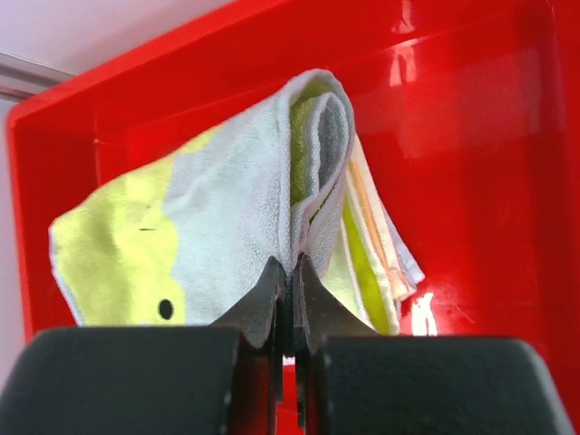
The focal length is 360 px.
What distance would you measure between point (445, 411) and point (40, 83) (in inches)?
15.91

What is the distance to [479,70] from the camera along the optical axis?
0.666 feet

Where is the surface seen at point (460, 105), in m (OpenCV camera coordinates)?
(0.098, -0.067, 0.209)

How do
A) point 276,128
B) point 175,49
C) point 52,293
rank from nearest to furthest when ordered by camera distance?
point 276,128 < point 175,49 < point 52,293

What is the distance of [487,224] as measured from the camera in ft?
0.672

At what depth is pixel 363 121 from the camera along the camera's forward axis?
236mm

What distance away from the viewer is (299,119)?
165mm

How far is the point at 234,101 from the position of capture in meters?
0.285

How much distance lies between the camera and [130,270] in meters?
0.261

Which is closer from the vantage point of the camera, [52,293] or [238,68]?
[238,68]

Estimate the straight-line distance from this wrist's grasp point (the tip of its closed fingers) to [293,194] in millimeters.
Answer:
29

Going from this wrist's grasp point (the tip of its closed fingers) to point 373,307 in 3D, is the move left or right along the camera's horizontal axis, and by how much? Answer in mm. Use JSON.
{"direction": "right", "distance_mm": 47}

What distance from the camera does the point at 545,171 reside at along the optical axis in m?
0.190

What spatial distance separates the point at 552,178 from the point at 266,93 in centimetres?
19.3

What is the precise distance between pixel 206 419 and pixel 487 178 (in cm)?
21.4

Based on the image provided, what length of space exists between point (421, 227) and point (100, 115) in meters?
0.281

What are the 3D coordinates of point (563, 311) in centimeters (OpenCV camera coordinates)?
(14.4, 5.0, 18.8)

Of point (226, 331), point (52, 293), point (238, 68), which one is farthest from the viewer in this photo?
point (52, 293)

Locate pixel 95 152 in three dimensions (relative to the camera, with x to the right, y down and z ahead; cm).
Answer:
(-20.7, -6.9, 36.6)

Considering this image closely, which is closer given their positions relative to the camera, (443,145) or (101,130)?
(443,145)

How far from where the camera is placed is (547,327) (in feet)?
0.629

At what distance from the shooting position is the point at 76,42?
0.282 meters

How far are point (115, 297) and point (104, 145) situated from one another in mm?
180

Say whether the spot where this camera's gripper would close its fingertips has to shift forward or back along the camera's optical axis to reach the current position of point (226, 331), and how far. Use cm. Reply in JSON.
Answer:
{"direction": "back", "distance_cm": 11.3}

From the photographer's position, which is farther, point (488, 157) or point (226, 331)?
point (488, 157)

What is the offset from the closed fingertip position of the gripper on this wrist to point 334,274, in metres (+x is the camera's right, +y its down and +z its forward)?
(0.023, 0.012, 0.046)
